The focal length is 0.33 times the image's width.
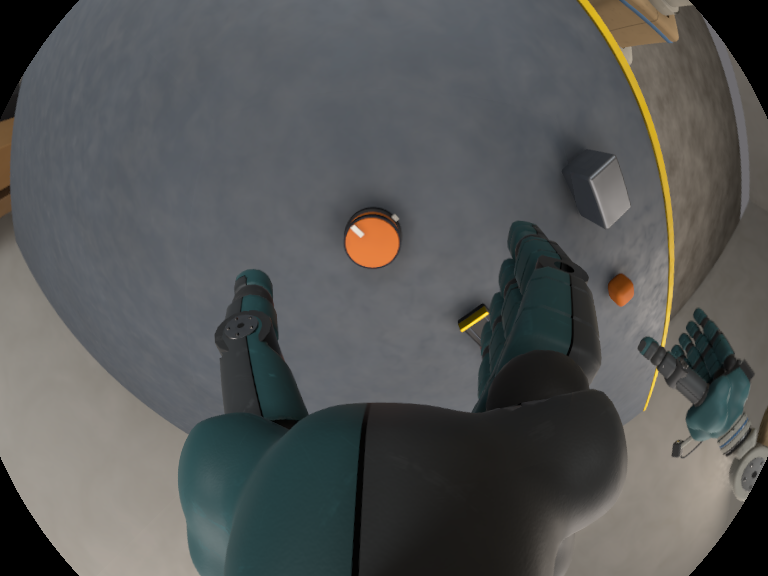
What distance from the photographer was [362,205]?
279 millimetres

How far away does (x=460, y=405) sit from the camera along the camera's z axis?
0.501 meters

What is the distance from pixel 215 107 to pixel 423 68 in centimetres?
24.6

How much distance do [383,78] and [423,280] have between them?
252mm

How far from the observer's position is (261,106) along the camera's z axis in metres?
0.210

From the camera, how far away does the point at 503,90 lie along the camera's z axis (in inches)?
7.84

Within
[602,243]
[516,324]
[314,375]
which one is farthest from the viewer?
[314,375]

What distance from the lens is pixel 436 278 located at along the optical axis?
13.00 inches

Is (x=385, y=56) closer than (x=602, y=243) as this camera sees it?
Yes

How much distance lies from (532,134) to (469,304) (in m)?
0.248

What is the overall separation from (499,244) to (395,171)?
161 mm

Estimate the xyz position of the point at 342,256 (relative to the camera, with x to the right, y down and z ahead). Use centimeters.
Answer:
(-5.2, -4.0, 31.4)

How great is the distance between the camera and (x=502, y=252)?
30.8 centimetres

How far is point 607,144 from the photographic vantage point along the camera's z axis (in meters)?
0.212

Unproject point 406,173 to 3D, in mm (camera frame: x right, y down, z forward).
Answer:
(25, -126, 259)

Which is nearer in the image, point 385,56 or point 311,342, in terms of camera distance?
point 385,56

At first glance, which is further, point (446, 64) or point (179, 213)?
point (179, 213)

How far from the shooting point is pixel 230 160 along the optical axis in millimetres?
242

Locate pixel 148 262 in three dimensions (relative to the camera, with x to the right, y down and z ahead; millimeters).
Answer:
(-422, -46, 312)

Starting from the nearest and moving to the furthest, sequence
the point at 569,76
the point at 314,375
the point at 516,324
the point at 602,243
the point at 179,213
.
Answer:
the point at 516,324, the point at 569,76, the point at 179,213, the point at 602,243, the point at 314,375

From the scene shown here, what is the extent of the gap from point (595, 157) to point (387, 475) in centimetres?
35.4

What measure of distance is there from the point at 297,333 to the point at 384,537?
0.397 m

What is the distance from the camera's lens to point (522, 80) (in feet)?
0.619
